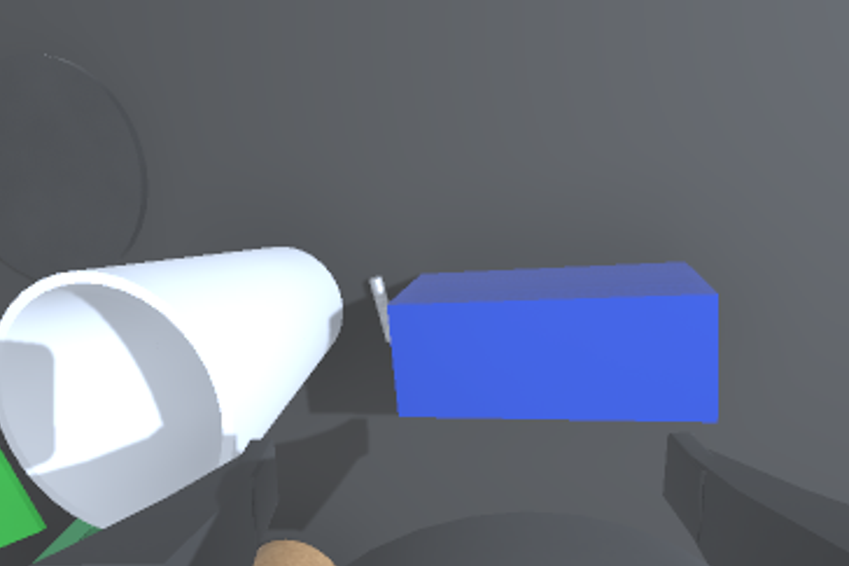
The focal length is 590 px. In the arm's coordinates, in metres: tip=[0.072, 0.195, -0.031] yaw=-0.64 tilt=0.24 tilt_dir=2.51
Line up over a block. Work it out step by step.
Block: pixel (558, 343)
Spot straight below the gripper: (498, 370)
Gap right in the image ~ 0.017 m
Gap up in the image ~ 0.010 m
Image right, in the arm's axes = (cos(yaw), sin(yaw)) = (cos(-0.64), sin(-0.64)) = (0.802, -0.597)
Image up, in the arm's axes = (-sin(yaw), cos(yaw)) = (0.597, 0.802)
Move = gap right * image right + gap up * image up = 0.017 * (0.802, -0.597) + 0.010 * (0.597, 0.802) = (0.020, -0.002) m
New position = tip + move = (0.072, 0.195) + (0.020, -0.002) = (0.092, 0.193) m
Distance to move = sqrt(0.020**2 + (-0.002)**2) = 0.02010 m
Lined up already (within 0.02 m)? 0.02010 >= 0.02, so no
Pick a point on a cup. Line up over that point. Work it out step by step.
Cup: pixel (141, 383)
Spot straight below the gripper: (498, 370)
Gap right in the image ~ -0.118 m
Gap up in the image ~ -0.008 m
Image right, in the arm's axes = (cos(yaw), sin(yaw)) = (cos(-0.64), sin(-0.64)) = (0.802, -0.597)
Image up, in the arm's axes = (-sin(yaw), cos(yaw)) = (0.597, 0.802)
Move = gap right * image right + gap up * image up = -0.118 * (0.802, -0.597) + (-0.008) * (0.597, 0.802) = (-0.099, 0.064) m
New position = tip + move = (0.072, 0.195) + (-0.099, 0.064) = (-0.027, 0.259) m
Distance to move = sqrt((-0.099)**2 + 0.064**2) = 0.118 m
Lined up already (within 0.02 m)? 0.118 >= 0.02, so no
